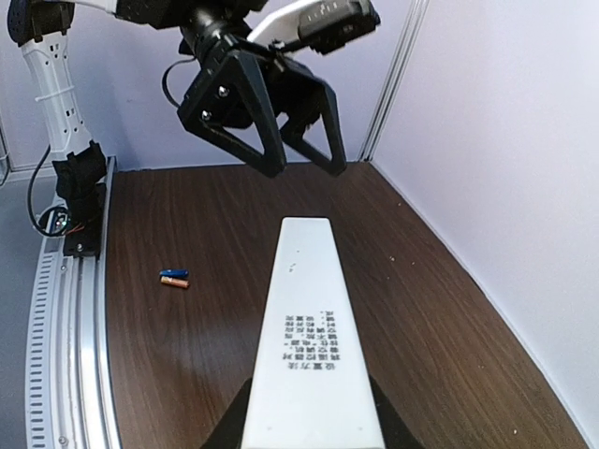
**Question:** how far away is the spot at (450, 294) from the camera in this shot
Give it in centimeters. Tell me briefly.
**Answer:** I'd estimate 58.3 centimeters.

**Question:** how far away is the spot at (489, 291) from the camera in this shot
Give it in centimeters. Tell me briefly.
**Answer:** I'd estimate 61.9 centimeters.

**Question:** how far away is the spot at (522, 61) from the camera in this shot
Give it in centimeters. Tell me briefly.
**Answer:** I'd estimate 48.2 centimeters.

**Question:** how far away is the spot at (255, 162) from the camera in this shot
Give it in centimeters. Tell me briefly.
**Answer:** I'd estimate 19.2 centimeters.

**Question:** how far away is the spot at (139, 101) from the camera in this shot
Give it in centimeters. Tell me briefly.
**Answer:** I'd estimate 59.6 centimeters.

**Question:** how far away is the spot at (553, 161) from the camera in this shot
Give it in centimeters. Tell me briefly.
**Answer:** I'd estimate 46.6 centimeters.

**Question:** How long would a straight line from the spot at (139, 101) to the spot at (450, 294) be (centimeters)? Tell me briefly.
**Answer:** Roughly 77.1 centimeters.

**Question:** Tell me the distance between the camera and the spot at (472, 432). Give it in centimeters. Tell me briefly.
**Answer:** 36.3 centimeters, roughly.

